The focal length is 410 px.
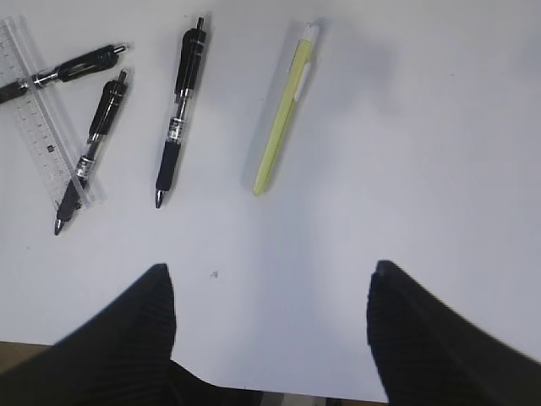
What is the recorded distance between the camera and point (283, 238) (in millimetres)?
322

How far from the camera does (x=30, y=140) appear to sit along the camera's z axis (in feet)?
1.145

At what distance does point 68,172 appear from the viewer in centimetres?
34.5

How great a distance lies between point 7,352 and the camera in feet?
1.266

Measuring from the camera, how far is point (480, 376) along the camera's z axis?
6.6 cm

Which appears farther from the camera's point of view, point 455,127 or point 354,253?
point 354,253

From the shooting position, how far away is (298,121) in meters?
0.307

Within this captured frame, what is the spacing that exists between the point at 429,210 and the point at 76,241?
0.287 metres

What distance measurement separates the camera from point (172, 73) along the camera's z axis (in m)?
0.320

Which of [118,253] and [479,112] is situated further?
[118,253]

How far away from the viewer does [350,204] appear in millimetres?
308

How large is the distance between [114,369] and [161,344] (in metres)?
0.029

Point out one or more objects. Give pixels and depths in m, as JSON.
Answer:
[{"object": "yellow pen", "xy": [283, 111], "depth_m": 0.296}]

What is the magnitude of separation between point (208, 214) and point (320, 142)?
0.105 meters

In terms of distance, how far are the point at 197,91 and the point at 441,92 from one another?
0.176 meters

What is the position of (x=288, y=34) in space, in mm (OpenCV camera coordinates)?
(12, -110, 300)

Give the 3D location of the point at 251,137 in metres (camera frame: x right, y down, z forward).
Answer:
(-0.016, -0.038, 0.315)

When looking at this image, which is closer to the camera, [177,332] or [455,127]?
[455,127]
